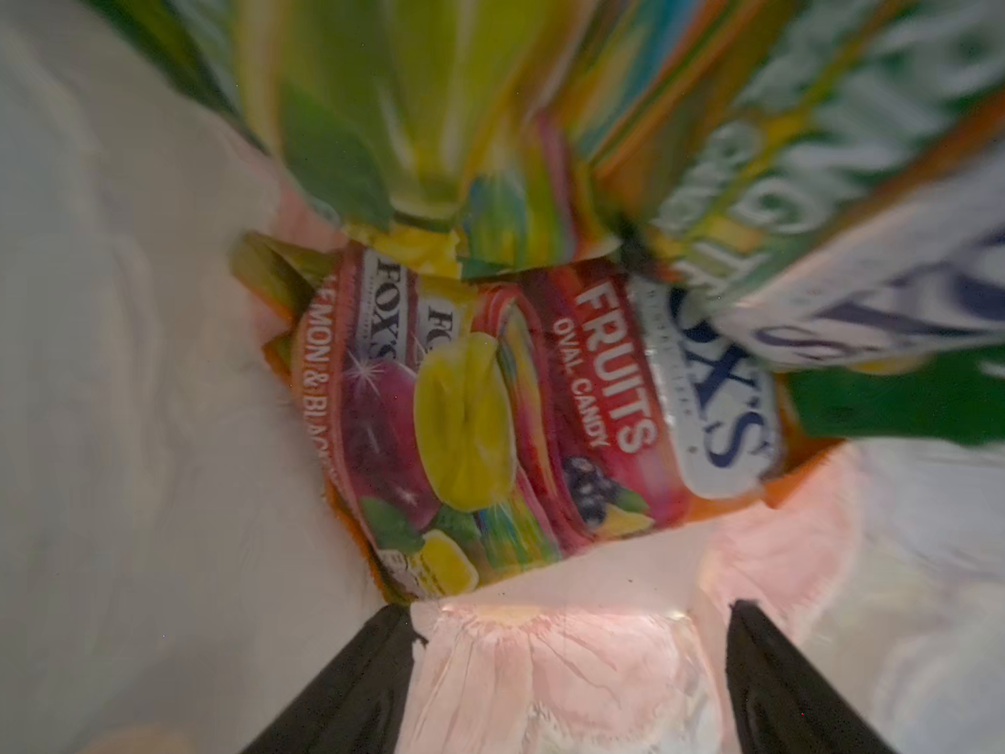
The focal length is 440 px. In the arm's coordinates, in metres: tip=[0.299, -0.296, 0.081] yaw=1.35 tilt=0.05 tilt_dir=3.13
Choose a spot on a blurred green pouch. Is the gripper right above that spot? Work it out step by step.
Blurred green pouch: pixel (780, 157)
Going straight down, the gripper lands at: (560, 512)
Error right in the picture ≈ 0.026 m
Error up in the picture ≈ 0.086 m
Picture right, in the arm's axes = (cos(yaw), sin(yaw)) = (cos(1.35), sin(1.35)) = (0.219, 0.976)
Picture up, in the arm's axes = (-sin(yaw), cos(yaw)) = (-0.976, 0.219)
Move = error right * picture right + error up * picture up = 0.026 * (0.219, 0.976) + 0.086 * (-0.976, 0.219) = (-0.078, 0.044) m
New position = tip + move = (0.299, -0.296) + (-0.078, 0.044) = (0.221, -0.252) m
Distance to move = sqrt((-0.078)^2 + 0.044^2) = 0.090 m
Lined up (within 0.02 m)? 0.090 >= 0.02, so no
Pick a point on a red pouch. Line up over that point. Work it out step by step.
Red pouch: pixel (540, 412)
Going straight down, the gripper lands at: (560, 512)
Error right in the picture ≈ -0.006 m
Error up in the picture ≈ 0.029 m
Picture right, in the arm's axes = (cos(yaw), sin(yaw)) = (cos(1.35), sin(1.35)) = (0.219, 0.976)
Picture up, in the arm's axes = (-sin(yaw), cos(yaw)) = (-0.976, 0.219)
Move = error right * picture right + error up * picture up = -0.006 * (0.219, 0.976) + 0.029 * (-0.976, 0.219) = (-0.030, 0.000) m
New position = tip + move = (0.299, -0.296) + (-0.030, 0.000) = (0.269, -0.296) m
Distance to move = sqrt((-0.030)^2 + 0.000^2) = 0.030 m
Already lined up (within 0.02 m)? 0.030 >= 0.02, so no
